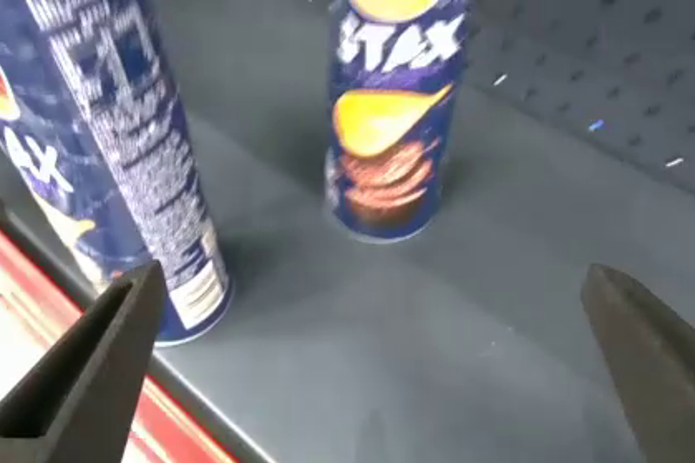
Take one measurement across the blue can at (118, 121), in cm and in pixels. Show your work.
True size ≈ 5.7 cm
Endpoints: (27, 183), (173, 84)
Apparent size = √((173 - 27)² + (183 - 84)²) = 176 px
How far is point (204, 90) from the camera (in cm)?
39.3
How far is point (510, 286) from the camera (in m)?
0.296
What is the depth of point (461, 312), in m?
0.287
